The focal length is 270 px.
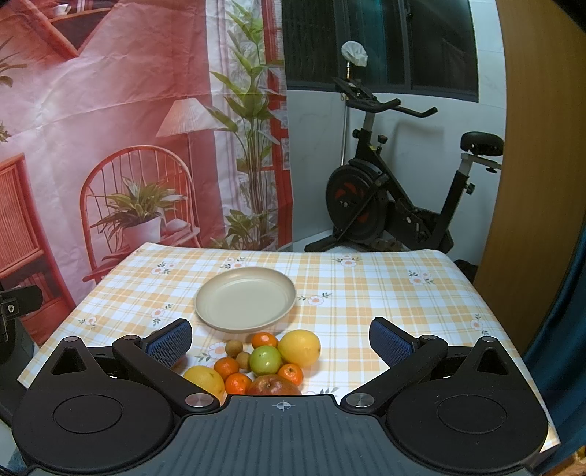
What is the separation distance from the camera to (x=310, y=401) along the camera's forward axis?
5.8cm

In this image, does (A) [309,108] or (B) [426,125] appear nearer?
(B) [426,125]

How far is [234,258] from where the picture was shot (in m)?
0.707

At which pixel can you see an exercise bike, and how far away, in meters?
(396, 190), 1.287 meters

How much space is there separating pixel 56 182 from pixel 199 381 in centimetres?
69.1

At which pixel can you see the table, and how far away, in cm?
[385, 293], 53.3 cm

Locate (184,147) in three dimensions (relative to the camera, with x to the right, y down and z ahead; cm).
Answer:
(-32.6, -36.7, 83.6)

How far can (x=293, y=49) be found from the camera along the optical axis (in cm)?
141.4

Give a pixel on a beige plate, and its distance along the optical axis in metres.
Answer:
(245, 298), 0.543 metres

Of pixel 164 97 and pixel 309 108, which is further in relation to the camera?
pixel 309 108

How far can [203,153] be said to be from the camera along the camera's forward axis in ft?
2.950

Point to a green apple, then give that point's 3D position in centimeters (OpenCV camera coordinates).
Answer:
(266, 361), at (-2.0, 14.7, 36.4)

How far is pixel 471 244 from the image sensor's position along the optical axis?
1249mm

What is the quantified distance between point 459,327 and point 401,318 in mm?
119

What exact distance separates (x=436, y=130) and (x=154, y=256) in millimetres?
1474

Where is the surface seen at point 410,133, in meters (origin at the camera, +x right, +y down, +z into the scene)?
(0.758, -0.716, 1.348)

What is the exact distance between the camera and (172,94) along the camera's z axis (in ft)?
2.384

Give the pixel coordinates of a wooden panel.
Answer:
[542,165]

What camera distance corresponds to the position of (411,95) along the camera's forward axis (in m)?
1.234

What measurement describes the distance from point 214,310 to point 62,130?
0.662m

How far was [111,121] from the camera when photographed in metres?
0.622

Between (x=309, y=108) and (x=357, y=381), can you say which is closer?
(x=357, y=381)

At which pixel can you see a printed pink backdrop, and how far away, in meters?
[110,128], 0.628 meters
